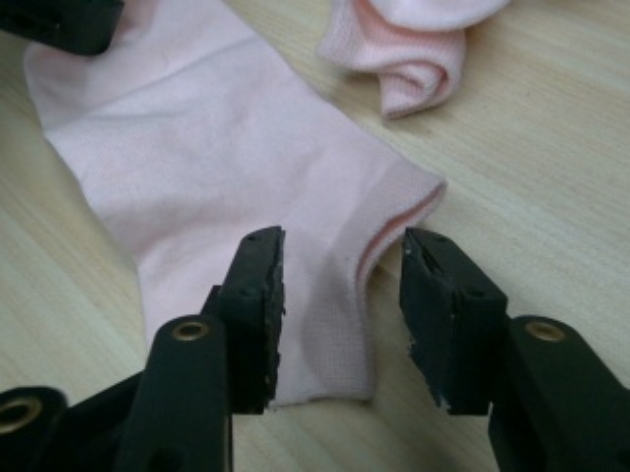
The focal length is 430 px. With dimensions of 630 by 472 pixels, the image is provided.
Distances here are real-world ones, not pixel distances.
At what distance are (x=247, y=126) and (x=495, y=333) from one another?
8.8 centimetres

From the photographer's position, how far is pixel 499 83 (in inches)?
5.29

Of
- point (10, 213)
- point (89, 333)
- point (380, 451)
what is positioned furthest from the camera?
point (10, 213)

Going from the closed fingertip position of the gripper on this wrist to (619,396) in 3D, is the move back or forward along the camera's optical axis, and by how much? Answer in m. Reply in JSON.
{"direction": "back", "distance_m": 0.058}

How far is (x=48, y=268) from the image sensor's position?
0.139 m

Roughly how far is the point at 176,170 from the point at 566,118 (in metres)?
0.113

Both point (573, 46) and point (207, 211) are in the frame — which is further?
point (573, 46)

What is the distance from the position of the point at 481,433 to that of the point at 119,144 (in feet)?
0.391

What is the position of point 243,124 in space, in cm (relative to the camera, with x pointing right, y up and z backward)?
(-2.1, 3.3, -12.5)

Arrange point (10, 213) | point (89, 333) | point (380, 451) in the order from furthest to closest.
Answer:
point (10, 213) > point (89, 333) > point (380, 451)

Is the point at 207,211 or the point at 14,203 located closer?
the point at 207,211

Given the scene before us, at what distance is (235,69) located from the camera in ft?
0.452

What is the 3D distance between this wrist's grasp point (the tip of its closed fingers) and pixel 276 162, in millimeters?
32

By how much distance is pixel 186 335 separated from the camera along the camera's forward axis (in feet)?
0.219

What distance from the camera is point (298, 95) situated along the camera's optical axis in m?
0.131

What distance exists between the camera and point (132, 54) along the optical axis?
157mm

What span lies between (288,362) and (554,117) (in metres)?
0.105

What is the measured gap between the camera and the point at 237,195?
0.370 feet

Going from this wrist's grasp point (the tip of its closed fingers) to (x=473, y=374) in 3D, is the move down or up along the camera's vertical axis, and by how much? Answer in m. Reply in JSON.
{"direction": "down", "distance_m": 0.017}

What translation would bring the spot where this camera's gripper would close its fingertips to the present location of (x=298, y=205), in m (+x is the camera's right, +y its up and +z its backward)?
(-0.011, 0.014, 0.000)

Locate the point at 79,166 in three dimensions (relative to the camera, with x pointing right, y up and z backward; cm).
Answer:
(-6.4, 1.9, -11.4)

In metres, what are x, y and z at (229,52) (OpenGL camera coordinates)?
(-0.029, 0.063, -0.144)

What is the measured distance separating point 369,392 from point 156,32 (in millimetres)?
145

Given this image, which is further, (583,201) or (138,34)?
(138,34)

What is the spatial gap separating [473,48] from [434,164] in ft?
0.147

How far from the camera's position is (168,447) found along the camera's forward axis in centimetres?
4.8

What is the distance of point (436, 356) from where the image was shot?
7.6cm
